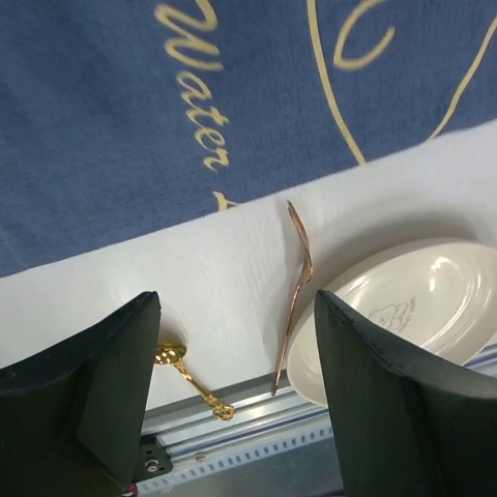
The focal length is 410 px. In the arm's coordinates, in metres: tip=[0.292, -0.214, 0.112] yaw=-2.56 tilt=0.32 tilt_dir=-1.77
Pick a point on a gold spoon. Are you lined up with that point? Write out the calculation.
Gold spoon: pixel (169, 352)
Where the gripper would land: (196, 180)
Gap right in the image ≈ -0.030 m
Gap up in the image ≈ -0.142 m
Image right, in the arm's axes = (cos(yaw), sin(yaw)) = (cos(-2.56), sin(-2.56)) = (-0.836, -0.549)
Image up, in the arm's axes = (-sin(yaw), cos(yaw)) = (0.549, -0.836)
Move = gap right × image right + gap up × image up = -0.030 × (-0.836, -0.549) + (-0.142) × (0.549, -0.836) = (-0.053, 0.135) m
New position = tip + move = (0.292, -0.214) + (-0.053, 0.135) = (0.239, -0.079) m
Length of the move = √((-0.053)² + 0.135²) = 0.145 m
Lined up (within 0.02 m)? 0.145 ≥ 0.02, so no
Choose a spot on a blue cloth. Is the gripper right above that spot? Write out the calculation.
Blue cloth: pixel (67, 128)
Where the gripper would land: (196, 180)
Gap right in the image ≈ -0.060 m
Gap up in the image ≈ 0.036 m
Image right, in the arm's axes = (cos(yaw), sin(yaw)) = (cos(-2.56), sin(-2.56)) = (-0.836, -0.549)
Image up, in the arm's axes = (-sin(yaw), cos(yaw)) = (0.549, -0.836)
Move = gap right × image right + gap up × image up = -0.060 × (-0.836, -0.549) + 0.036 × (0.549, -0.836) = (0.070, 0.003) m
New position = tip + move = (0.292, -0.214) + (0.070, 0.003) = (0.362, -0.211) m
Length of the move = √(0.070² + 0.003²) = 0.070 m
Lined up (within 0.02 m)? 0.070 ≥ 0.02, so no
